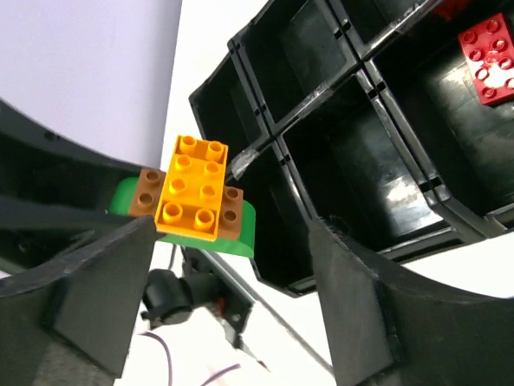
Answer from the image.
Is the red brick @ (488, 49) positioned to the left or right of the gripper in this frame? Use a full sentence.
Horizontally, the red brick @ (488, 49) is offset from the gripper to the right.
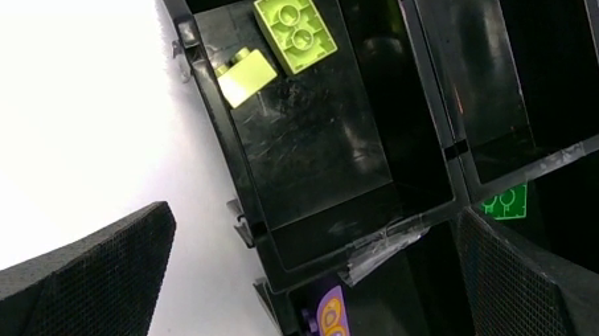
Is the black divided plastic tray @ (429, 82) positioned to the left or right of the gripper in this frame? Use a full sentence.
Horizontally, the black divided plastic tray @ (429, 82) is offset from the gripper to the right.
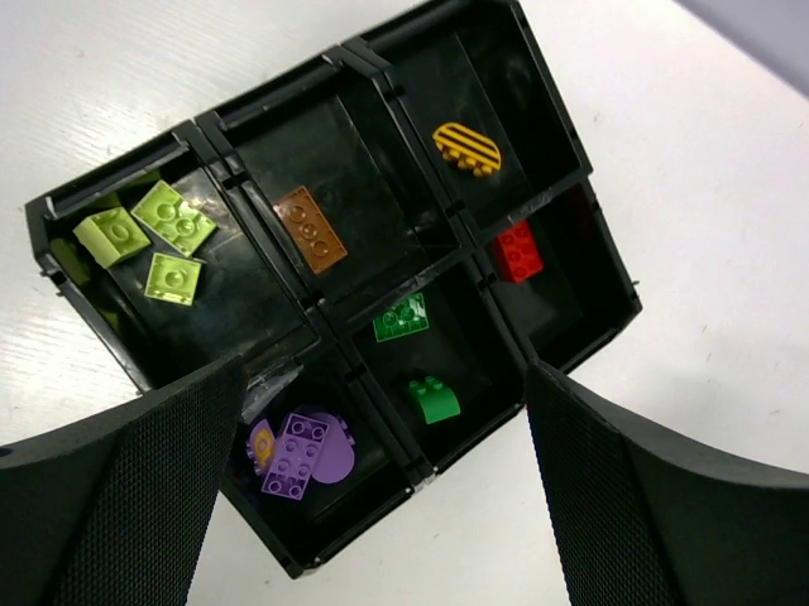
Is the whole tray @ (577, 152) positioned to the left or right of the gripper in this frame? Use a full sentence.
Horizontally, the whole tray @ (577, 152) is offset from the gripper to the right.
